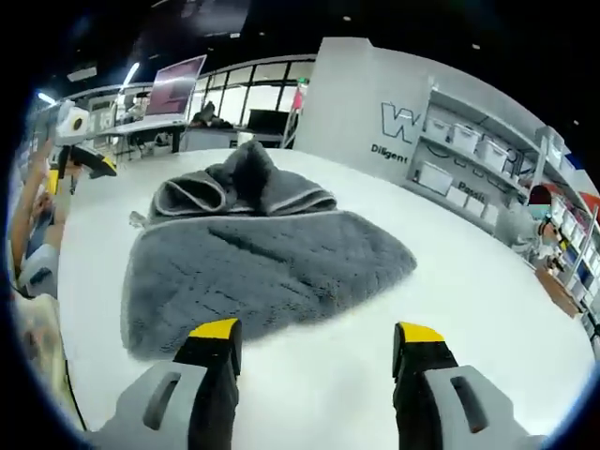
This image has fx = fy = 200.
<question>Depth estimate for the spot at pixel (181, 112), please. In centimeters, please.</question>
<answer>46.2 centimeters</answer>
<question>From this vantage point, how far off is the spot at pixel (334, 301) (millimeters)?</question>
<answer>168 millimeters</answer>
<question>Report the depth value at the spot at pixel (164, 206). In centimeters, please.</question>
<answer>22.6 centimeters</answer>
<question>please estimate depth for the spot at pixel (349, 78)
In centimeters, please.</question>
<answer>208.1 centimeters</answer>
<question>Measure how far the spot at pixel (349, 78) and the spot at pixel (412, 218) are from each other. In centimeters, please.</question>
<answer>263.3 centimeters</answer>
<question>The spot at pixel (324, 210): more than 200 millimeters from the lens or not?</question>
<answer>Yes</answer>
